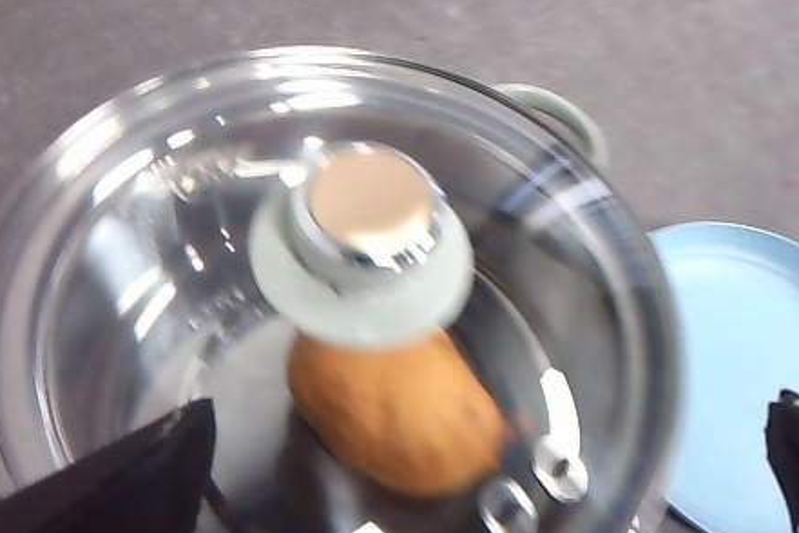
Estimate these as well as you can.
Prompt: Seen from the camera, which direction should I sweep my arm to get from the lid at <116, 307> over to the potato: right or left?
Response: Right

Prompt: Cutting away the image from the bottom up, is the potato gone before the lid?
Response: Yes

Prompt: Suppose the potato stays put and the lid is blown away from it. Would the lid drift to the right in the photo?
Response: No

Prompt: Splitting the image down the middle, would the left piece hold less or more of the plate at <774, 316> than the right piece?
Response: Less

